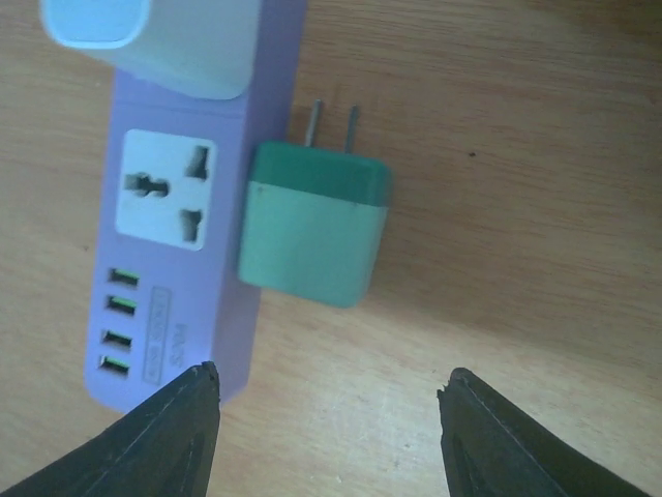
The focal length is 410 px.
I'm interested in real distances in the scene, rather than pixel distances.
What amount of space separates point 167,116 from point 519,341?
13.2 centimetres

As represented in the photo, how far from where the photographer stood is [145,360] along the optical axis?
0.134 m

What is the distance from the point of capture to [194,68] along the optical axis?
100mm

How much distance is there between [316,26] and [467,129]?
64 mm

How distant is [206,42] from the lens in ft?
0.323

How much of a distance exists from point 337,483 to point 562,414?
82mm

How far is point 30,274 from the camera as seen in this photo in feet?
0.610

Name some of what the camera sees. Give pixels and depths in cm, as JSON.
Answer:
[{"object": "purple power strip", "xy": [181, 300], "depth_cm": 12.8}, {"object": "table", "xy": [517, 155], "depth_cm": 12.6}, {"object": "green plug", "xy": [316, 233], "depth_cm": 11.9}, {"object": "white charger", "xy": [156, 42], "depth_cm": 8.6}]

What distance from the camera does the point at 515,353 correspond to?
130 millimetres

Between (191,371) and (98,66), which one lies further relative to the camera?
(98,66)

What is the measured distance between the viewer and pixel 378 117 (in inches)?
5.40

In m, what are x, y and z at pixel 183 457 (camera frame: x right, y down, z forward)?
(-0.028, 0.042, 0.079)

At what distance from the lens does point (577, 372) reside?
0.412 feet

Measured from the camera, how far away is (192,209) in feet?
0.410

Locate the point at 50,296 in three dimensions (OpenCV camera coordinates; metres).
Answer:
(-0.127, 0.023, 0.183)

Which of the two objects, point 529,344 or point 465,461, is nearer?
point 465,461

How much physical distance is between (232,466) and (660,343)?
0.156 m

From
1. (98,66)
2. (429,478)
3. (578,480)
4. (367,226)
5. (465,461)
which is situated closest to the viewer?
(578,480)
